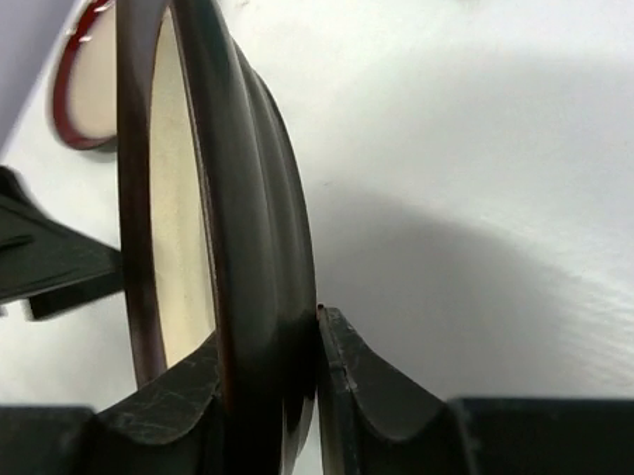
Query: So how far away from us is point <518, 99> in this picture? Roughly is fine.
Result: About 298 mm
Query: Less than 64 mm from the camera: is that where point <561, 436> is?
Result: Yes
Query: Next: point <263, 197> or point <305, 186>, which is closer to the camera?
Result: Point <263, 197>
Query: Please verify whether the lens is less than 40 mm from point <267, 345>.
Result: No
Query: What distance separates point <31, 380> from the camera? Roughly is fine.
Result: About 467 mm
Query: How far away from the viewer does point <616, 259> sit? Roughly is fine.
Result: About 251 mm
